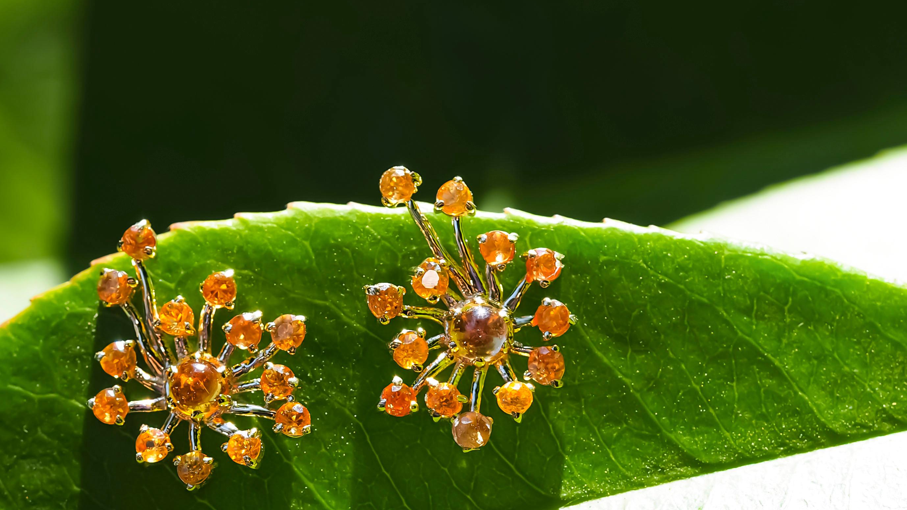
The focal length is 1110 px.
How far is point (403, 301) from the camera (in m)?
0.084
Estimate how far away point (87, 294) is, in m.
0.084
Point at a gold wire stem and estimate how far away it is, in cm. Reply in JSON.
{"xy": [150, 312], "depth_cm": 8.5}
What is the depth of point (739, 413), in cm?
8.3
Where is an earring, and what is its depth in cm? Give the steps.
Position in the image: (467, 318)
Endpoints: (409, 169), (488, 439)
Apparent span = √((488 − 409)² + (439 − 169)²) = 281 px
True span ≈ 2.1 cm
Depth = focal length × true span / apparent span = 1110 × 2.1 / 281 = 8.3 cm
